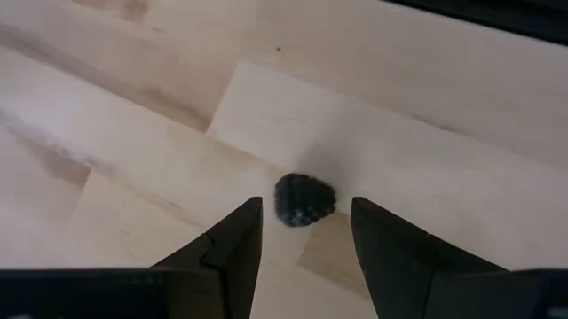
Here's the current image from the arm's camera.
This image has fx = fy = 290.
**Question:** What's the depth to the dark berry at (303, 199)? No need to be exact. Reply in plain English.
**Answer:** The distance between the lens and the dark berry at (303, 199) is 5 inches.

